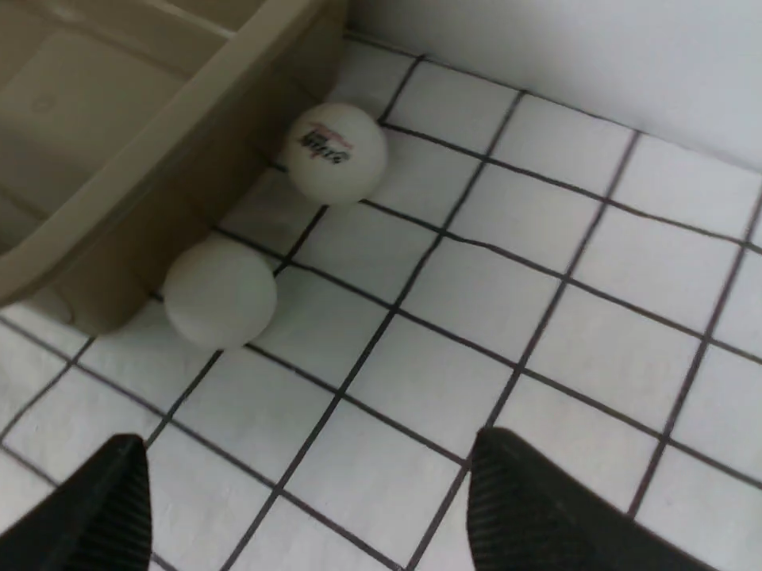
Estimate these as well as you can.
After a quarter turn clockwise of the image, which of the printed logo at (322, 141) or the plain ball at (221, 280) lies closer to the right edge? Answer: the printed logo
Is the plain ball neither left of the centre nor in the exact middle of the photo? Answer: no
